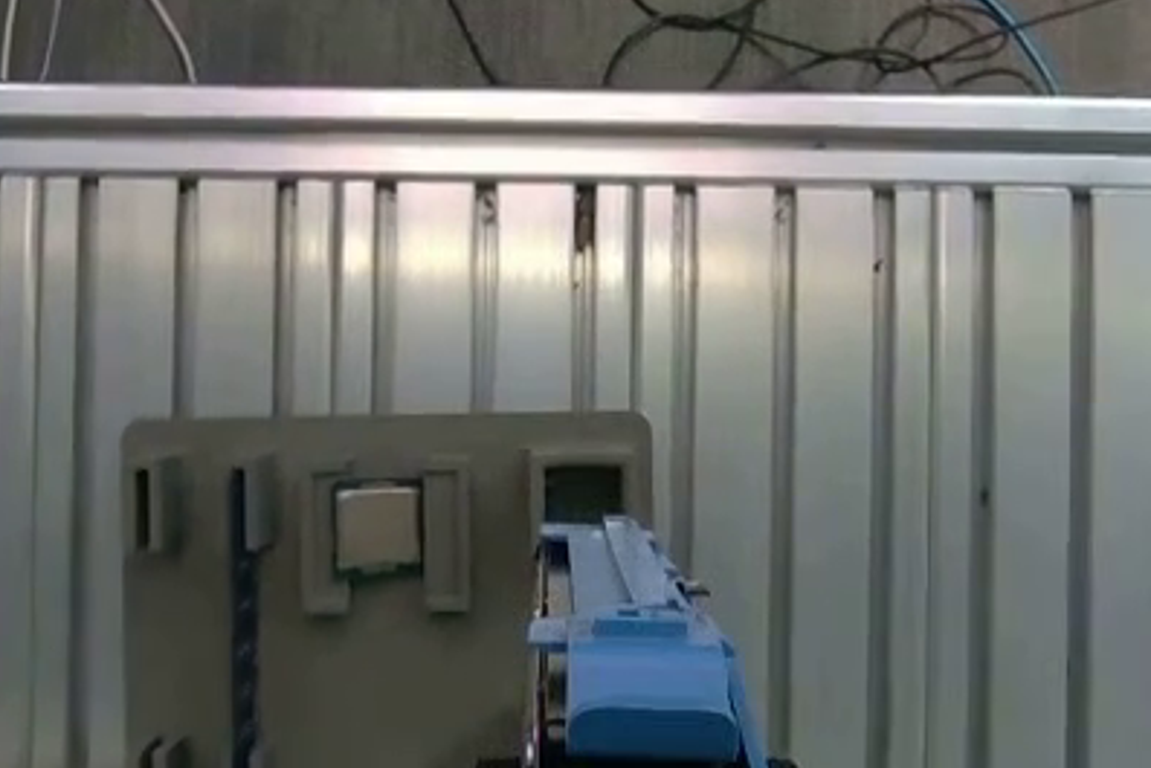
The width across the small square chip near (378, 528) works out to 0.03 meters.
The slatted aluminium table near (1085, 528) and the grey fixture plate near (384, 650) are 0.28 meters apart.
